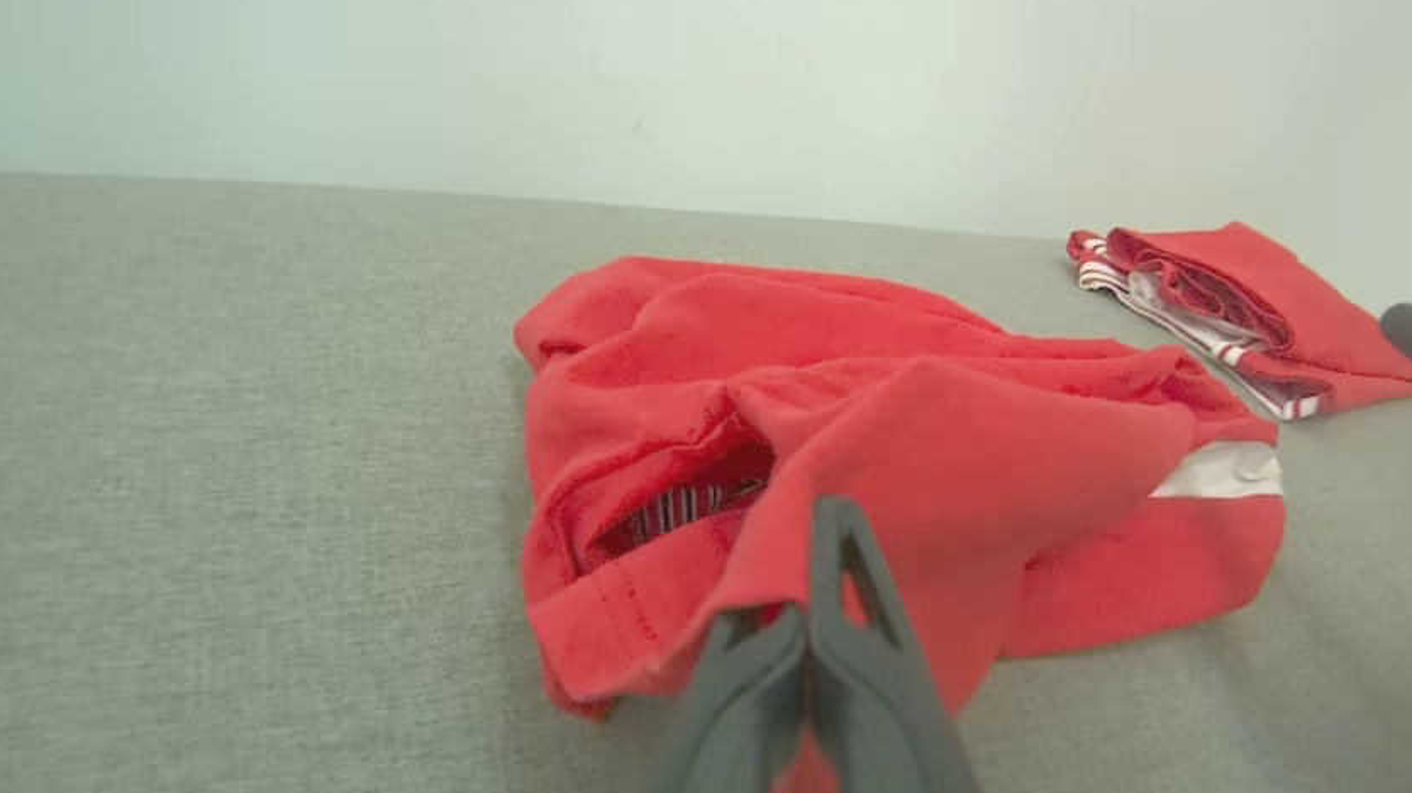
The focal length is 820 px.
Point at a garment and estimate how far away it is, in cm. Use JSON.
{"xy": [1221, 285], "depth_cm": 44.5}
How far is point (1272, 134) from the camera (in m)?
0.801
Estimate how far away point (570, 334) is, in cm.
23.9
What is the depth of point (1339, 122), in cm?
82.4
